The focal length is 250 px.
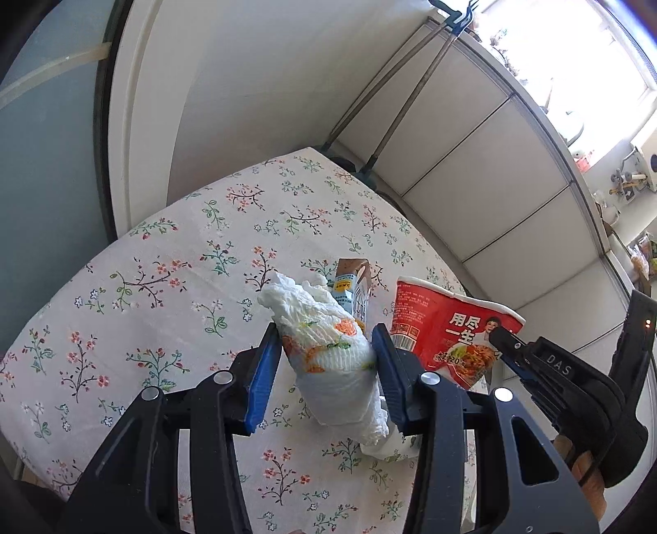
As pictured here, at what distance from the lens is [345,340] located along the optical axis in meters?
0.100

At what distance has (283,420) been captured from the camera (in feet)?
0.661

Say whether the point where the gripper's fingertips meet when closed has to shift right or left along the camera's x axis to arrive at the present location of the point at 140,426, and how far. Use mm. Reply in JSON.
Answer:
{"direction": "left", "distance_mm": 53}

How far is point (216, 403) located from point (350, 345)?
2.26 inches

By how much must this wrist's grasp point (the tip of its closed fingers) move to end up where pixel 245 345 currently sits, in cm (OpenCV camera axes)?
(-7.7, 3.6, 9.0)

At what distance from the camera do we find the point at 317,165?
431mm

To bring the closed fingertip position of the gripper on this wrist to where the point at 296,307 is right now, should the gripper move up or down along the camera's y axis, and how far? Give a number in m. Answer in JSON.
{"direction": "up", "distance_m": 0.019}

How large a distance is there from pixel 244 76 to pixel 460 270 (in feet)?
3.619

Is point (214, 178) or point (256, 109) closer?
point (256, 109)

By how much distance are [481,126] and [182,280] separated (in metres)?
0.962

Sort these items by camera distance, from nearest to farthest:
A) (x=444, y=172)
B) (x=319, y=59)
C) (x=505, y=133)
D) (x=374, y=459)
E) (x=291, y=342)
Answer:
(x=291, y=342) → (x=374, y=459) → (x=319, y=59) → (x=505, y=133) → (x=444, y=172)

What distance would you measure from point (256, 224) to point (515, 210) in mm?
963

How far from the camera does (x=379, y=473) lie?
0.698 feet

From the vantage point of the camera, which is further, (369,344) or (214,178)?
(214,178)

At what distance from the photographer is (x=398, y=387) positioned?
0.073 meters

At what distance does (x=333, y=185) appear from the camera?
0.413 metres

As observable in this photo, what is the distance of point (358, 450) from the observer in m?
0.218

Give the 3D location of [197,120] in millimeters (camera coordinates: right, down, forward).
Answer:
(-217, -246, 328)

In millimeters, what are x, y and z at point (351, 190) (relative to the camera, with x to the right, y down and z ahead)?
(40, -136, 429)

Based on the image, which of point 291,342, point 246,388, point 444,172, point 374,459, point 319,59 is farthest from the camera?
point 444,172

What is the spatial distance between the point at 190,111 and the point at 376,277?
387 mm

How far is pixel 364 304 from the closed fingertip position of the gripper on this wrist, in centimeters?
16.8

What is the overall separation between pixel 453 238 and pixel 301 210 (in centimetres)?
85.0

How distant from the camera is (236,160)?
54.0 cm

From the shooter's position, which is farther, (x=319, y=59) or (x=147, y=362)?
(x=319, y=59)

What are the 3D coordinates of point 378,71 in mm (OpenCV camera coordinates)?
(177, -704, 690)

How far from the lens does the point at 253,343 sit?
225 mm
